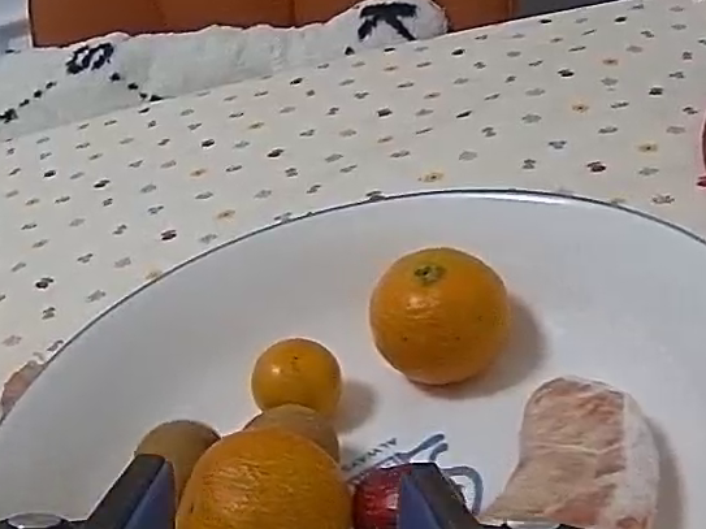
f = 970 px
From the viewpoint of someone facing the lens, which side is the small orange located at (437, 308) on when compared to the large orange located at (264, 507), right or left?
(A) right
(B) left
B
Suppose the image were accidentally flipped top-to-bottom. On which side of centre would the plate located at (632, 302) then be, right or left?
(A) left
(B) right
B
Would it be wrong to deny that the small orange located at (437, 308) is to the left of the large orange located at (264, 507), from the camera's perspective?
(A) yes
(B) no
B
